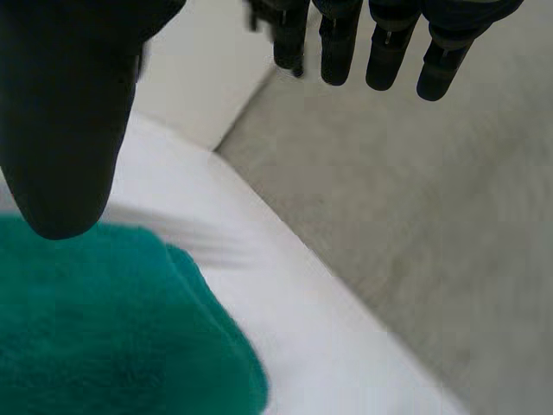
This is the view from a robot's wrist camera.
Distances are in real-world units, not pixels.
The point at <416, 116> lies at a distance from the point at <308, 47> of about 35 centimetres.
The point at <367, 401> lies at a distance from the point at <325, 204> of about 46 centimetres.
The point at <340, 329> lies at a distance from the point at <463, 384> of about 27 centimetres.
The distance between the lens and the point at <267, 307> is 43 centimetres.
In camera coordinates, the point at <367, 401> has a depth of 40 centimetres.
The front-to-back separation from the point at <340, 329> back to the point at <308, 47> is 37 centimetres.
